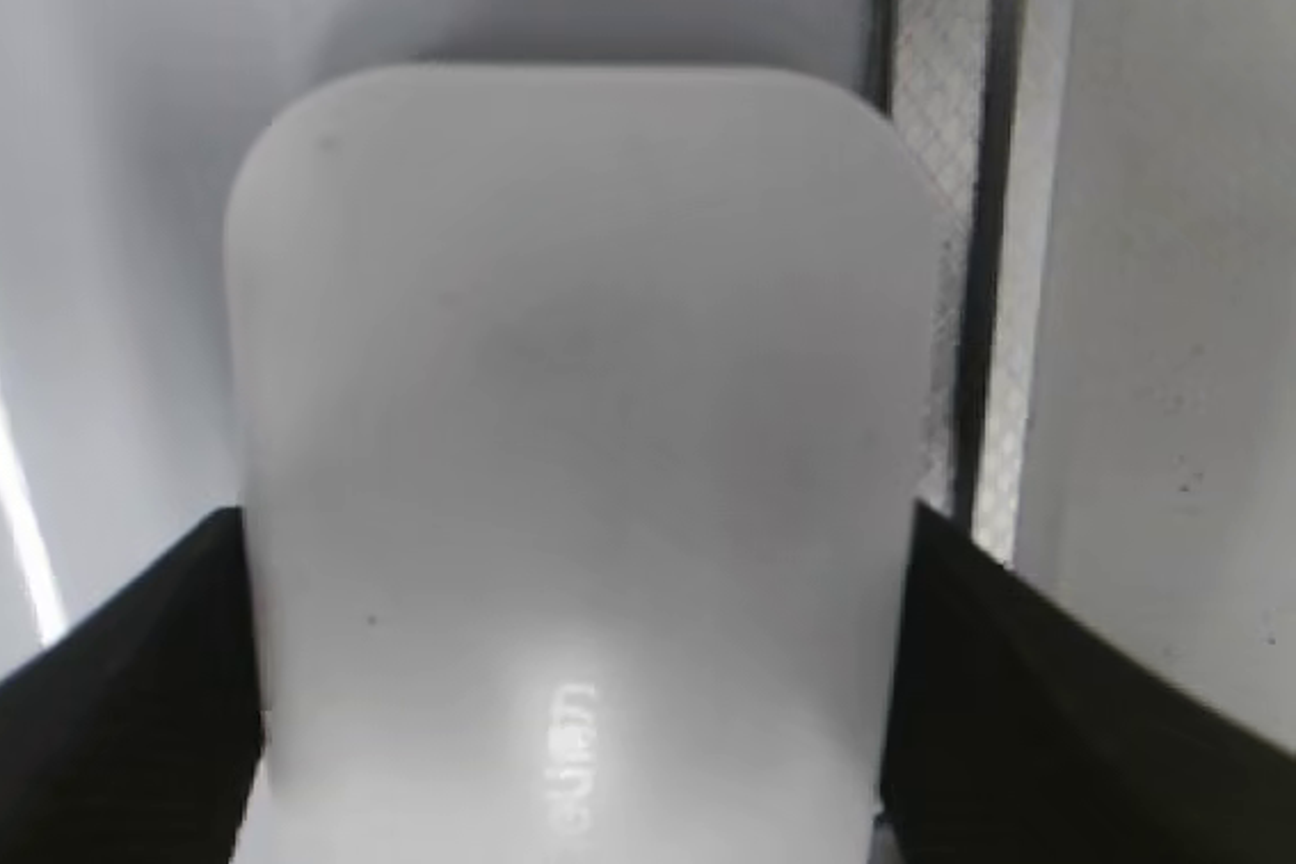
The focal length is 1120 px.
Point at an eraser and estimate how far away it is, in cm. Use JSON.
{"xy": [565, 403], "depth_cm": 9.8}
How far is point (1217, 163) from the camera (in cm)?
13.3
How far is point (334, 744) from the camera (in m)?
0.108
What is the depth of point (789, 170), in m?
0.094
